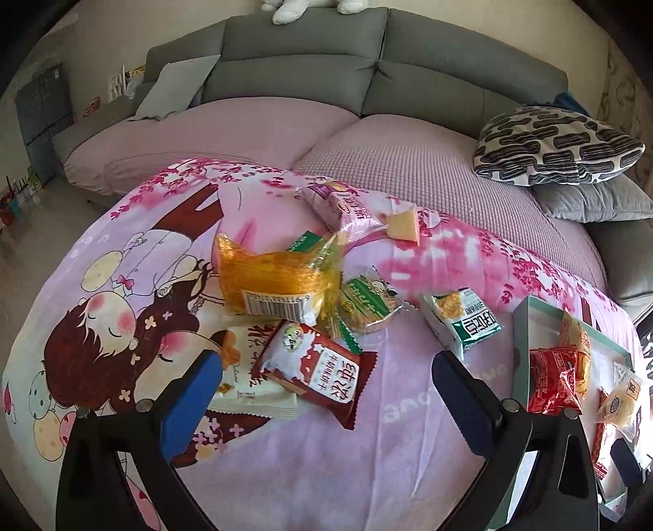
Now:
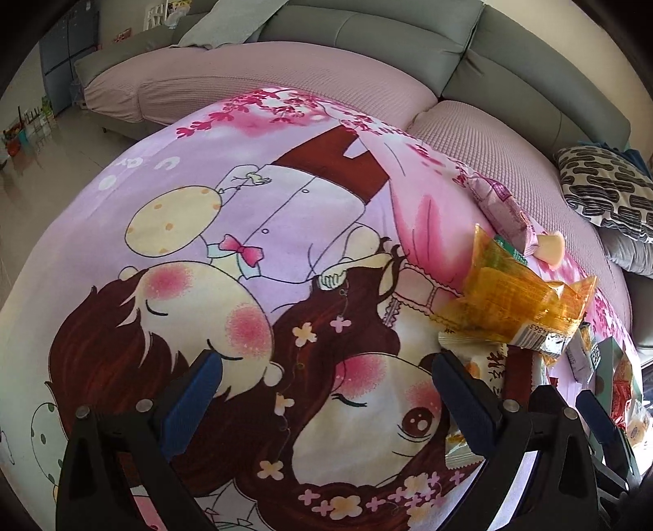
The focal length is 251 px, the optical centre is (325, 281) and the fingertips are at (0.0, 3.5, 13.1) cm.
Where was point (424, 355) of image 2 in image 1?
[214, 332]
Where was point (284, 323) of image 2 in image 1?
[142, 317]
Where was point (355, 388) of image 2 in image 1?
[169, 351]
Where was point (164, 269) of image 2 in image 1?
[95, 297]
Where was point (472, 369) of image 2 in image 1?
[228, 336]
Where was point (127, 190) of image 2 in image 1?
[83, 257]
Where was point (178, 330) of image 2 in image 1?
[98, 325]
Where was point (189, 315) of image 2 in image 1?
[103, 317]
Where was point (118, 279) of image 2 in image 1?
[78, 305]
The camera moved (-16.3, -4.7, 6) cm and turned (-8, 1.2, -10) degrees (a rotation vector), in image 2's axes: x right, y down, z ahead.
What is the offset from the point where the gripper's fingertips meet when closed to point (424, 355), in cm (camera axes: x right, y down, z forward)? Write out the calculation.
Same point in image 1: (214, 332)
Lens distortion: too large to triangulate
Depth by eye ≈ 13.8 cm
Right of the camera ≈ 5.9 cm
Down from the camera ≈ 4.5 cm
From the fingertips = (right, down, depth) − fingertips = (5.9, 4.5, 13.8) − (0.0, 3.5, 13.1) = (5.9, 1.0, 0.7) cm
Would the fingertips close on that exact spot? no
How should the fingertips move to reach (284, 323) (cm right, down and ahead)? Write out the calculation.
Same point in image 1: (142, 317)
Lens distortion: too large to triangulate
Depth by eye ≈ 13.2 cm
Right of the camera = (x − centre x) × depth ÷ focal length = (284 − 325) × 13.2 ÷ 251 = -2.2 cm
Down from the camera = (y − centre y) × depth ÷ focal length = (323 − 281) × 13.2 ÷ 251 = 2.2 cm
From the fingertips = (right, down, depth) − fingertips = (-2.2, 2.2, 13.2) − (0.0, 3.5, 13.1) = (-2.2, -1.3, 0.1) cm
Would the fingertips close on that exact spot? maybe
